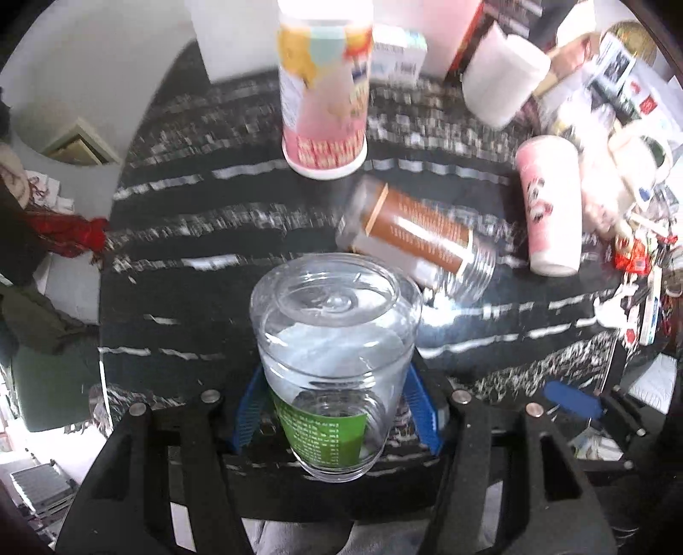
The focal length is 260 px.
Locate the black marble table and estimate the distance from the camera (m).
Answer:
[192, 299], 0.223 m

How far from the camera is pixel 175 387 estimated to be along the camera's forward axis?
8.02 inches

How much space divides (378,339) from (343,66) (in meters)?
0.166

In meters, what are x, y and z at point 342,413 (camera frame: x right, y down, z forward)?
(0.002, 0.047, 0.079)

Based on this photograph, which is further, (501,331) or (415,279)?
(501,331)

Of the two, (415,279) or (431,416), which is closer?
(431,416)

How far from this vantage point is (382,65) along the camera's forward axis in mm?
259

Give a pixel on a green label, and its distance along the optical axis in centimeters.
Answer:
(324, 437), 8.3 centimeters

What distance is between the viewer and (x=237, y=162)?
255 millimetres

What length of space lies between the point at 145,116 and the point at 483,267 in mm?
492

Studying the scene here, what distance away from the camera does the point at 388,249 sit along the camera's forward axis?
187 millimetres

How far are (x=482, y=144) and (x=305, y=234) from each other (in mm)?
258

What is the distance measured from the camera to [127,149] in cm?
26.2

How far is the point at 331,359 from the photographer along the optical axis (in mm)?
74

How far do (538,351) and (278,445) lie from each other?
0.950 feet

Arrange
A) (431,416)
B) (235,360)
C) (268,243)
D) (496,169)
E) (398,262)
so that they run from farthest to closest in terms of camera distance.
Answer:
(496,169) > (268,243) > (235,360) > (398,262) > (431,416)

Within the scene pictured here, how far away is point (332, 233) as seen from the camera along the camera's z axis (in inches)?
9.49

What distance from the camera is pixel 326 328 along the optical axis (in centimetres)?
7.6

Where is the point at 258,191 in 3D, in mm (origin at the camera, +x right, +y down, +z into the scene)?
(-79, -82, 248)
